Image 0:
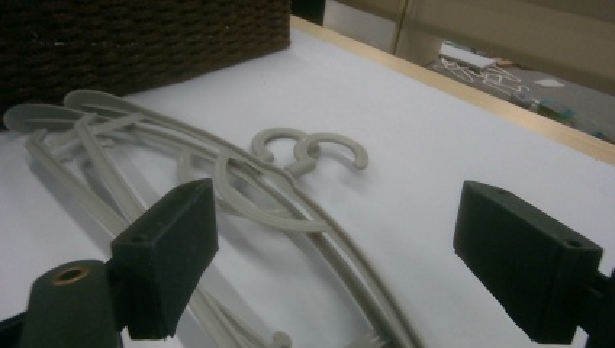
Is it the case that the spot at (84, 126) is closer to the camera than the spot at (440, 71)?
Yes.

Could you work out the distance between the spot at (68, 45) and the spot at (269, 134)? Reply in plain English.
Straight-line distance, the spot at (68, 45) to the spot at (269, 134): 8.3 inches.

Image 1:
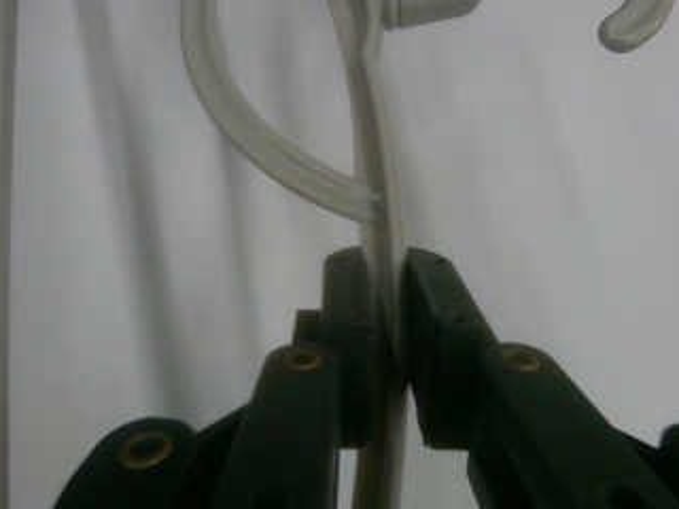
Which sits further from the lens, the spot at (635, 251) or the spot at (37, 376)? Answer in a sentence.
Of the spot at (37, 376) and the spot at (635, 251), the more distant from the viewpoint is the spot at (635, 251).

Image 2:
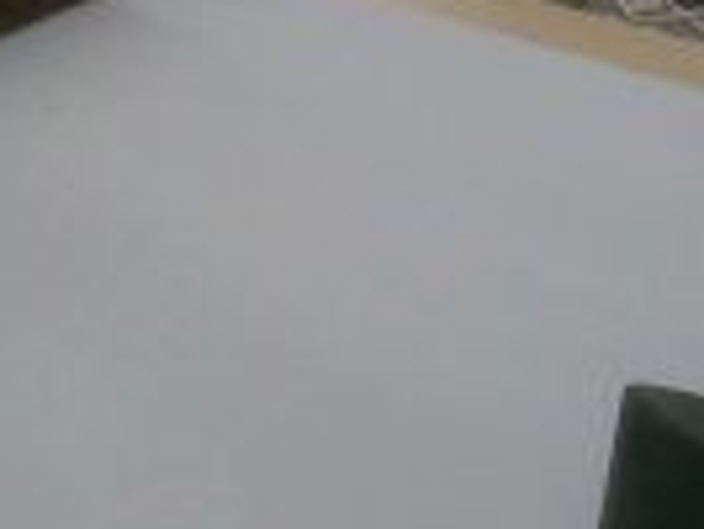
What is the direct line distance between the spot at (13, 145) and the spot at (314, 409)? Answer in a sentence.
The real-world distance between the spot at (13, 145) and the spot at (314, 409) is approximately 6.6 inches.

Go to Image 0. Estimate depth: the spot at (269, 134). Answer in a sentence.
The camera is separated from the spot at (269, 134) by 12.3 inches.

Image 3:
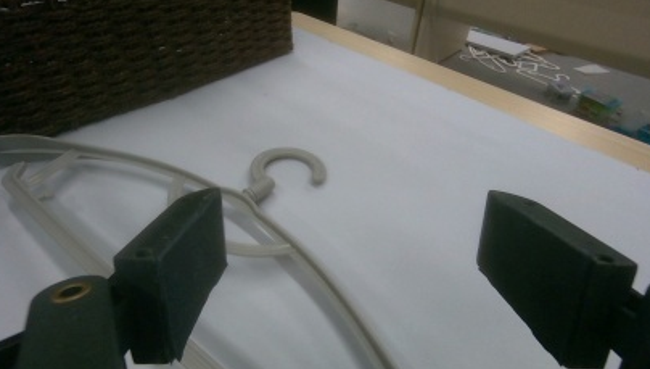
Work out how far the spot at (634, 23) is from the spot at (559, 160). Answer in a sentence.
As the crow flies, the spot at (634, 23) to the spot at (559, 160) is 50.7 inches.

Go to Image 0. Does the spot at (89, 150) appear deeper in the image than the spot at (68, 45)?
No.

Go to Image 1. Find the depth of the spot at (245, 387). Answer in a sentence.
Seen from the camera, the spot at (245, 387) lies at a depth of 6.4 inches.

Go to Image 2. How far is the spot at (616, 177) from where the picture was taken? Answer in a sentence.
The estimated depth of the spot at (616, 177) from the camera is 16.2 inches.

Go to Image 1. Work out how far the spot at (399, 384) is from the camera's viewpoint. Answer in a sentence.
From the lens, the spot at (399, 384) is about 3.4 inches away.

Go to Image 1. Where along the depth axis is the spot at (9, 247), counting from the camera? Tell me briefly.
The depth at the spot at (9, 247) is 5.9 inches.

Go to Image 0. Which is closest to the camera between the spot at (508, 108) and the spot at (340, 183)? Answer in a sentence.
Checking the spot at (508, 108) against the spot at (340, 183), the one with less depth is the spot at (340, 183).

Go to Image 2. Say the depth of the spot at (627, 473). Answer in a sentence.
Looking through the camera, the spot at (627, 473) is about 4.1 inches away.

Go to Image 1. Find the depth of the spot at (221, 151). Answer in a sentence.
The camera's distance to the spot at (221, 151) comes out to 7.2 inches.

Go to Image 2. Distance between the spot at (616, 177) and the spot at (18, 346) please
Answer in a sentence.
A straight line from the spot at (616, 177) to the spot at (18, 346) would be 8.2 inches long.

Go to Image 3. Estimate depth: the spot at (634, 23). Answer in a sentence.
The camera is separated from the spot at (634, 23) by 46.6 inches.

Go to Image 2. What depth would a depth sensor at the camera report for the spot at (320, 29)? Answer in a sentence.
In camera coordinates, the spot at (320, 29) has a depth of 19.7 inches.

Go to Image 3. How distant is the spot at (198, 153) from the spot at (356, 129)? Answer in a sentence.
The distance separating the spot at (356, 129) and the spot at (198, 153) is roughly 6.1 inches.

